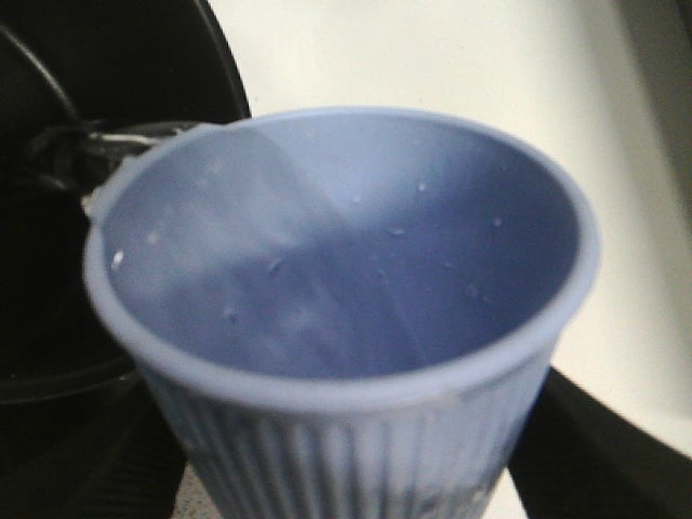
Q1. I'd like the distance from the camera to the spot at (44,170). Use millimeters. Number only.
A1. 214

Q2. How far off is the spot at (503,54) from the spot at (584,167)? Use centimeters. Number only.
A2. 8.9

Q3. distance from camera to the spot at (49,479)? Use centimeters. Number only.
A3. 7.1

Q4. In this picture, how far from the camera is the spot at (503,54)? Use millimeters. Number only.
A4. 344

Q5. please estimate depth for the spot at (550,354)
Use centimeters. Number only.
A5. 8.3

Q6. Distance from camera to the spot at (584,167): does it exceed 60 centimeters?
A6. No.

